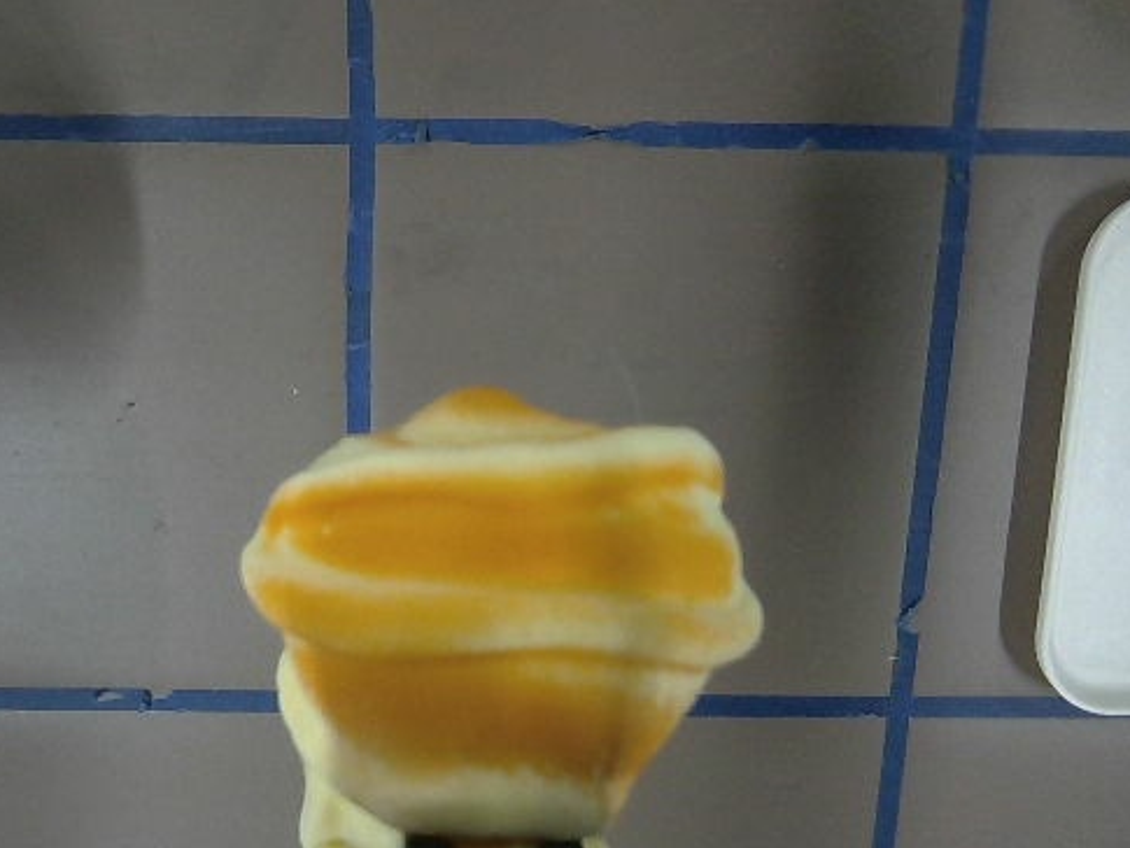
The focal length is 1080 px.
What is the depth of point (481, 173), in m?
0.43
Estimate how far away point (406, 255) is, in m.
0.43
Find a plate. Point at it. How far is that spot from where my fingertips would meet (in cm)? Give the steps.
Where the fingertips would meet: at (483, 838), depth ≈ 16.0 cm
Plate: at (1091, 567), depth ≈ 46.0 cm
Ahead = object depth - fingertip depth = 46.0 - 16.0 = 30.0 cm
Right of the fingertips ≈ 28.1 cm
Down from the fingertips ≈ -0.3 cm
Total distance = √(ahead² + right² + down²) = √(30.0² + 28.1² + (-0.3)²) = 41.1 cm
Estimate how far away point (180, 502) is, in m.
0.45
